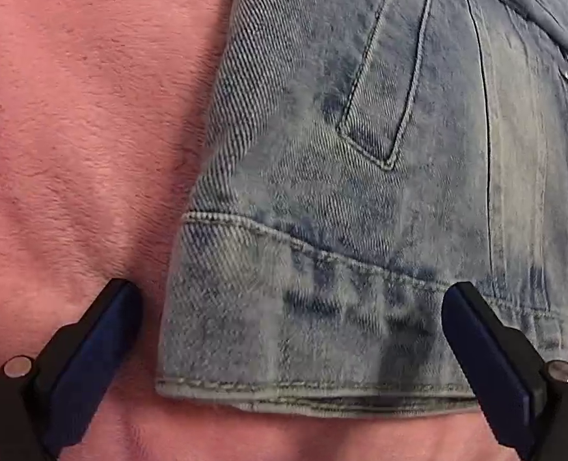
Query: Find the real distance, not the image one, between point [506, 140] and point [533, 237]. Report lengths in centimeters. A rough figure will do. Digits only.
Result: 5
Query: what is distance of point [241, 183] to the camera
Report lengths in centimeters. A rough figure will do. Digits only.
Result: 10
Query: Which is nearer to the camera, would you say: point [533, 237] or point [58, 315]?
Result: point [58, 315]
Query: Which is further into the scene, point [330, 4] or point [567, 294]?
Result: point [567, 294]
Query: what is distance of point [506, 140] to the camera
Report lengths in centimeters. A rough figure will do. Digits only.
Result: 18
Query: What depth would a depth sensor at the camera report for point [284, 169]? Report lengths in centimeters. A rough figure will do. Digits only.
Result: 11
